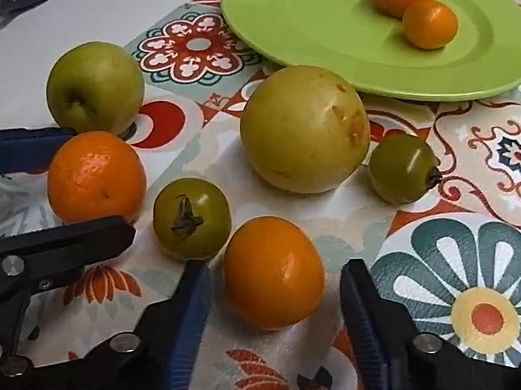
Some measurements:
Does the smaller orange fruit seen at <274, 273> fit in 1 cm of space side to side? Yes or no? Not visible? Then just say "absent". no
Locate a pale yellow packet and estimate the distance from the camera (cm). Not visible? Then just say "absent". absent
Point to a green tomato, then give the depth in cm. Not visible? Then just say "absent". <191, 216>, 12.6 cm
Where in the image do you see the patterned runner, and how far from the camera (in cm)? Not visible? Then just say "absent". <477, 299>, 12.6 cm
